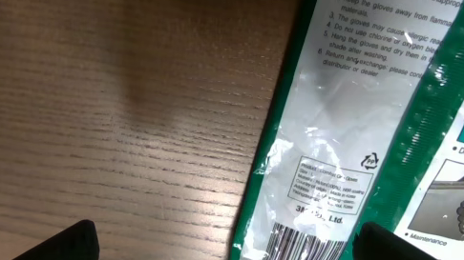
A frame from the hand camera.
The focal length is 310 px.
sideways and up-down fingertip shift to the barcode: right: 4.0 centimeters, then down: 5.6 centimeters
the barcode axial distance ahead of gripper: 4.2 centimeters
